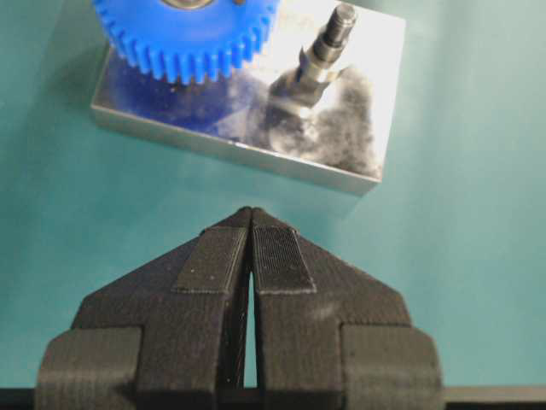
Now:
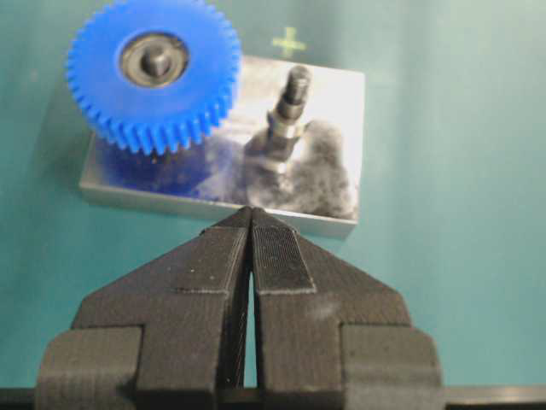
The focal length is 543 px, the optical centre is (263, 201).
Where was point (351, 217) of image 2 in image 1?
[374, 174]
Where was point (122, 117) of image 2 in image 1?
[148, 39]
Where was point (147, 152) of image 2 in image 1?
[170, 80]
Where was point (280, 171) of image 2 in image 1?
[306, 116]
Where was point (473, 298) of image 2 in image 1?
[485, 271]
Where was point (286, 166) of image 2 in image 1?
[312, 112]
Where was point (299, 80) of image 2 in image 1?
[344, 20]
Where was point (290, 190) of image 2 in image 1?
[314, 139]
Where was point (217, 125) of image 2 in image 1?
[249, 59]
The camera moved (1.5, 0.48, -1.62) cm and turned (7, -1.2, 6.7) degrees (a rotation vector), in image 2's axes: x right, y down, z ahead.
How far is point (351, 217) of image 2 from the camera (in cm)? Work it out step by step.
Same point in image 1: (374, 174)
Lens distortion: small
Without the rotation = (374, 174) rotated by (-7, 1.2, -6.7) degrees = (386, 227)
Parallax in x = 386 - 351 = 35 px
Pixels from centre = 386 - 263 = 123 px
Depth = (focal length * move right - pixels from centre * move ahead) / parallax = (543 * 1.5 - 123 * (-1.62)) / 35 = (814.5 - (-199.26)) / 35 = 1013.76 / 35 = 29.0 cm
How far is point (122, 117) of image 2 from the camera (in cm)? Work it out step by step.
Same point in image 1: (148, 39)
Lens distortion: small
Without the rotation = (148, 39) rotated by (-7, 1.2, -6.7) degrees = (149, 123)
Parallax in x = 149 - 122 = 27 px
Pixels from centre = 149 - 263 = -114 px
Depth = (focal length * move right - pixels from centre * move ahead) / parallax = (543 * 1.5 - (-114) * (-1.62)) / 27 = (814.5 - 184.68) / 27 = 629.82 / 27 = 23.3 cm
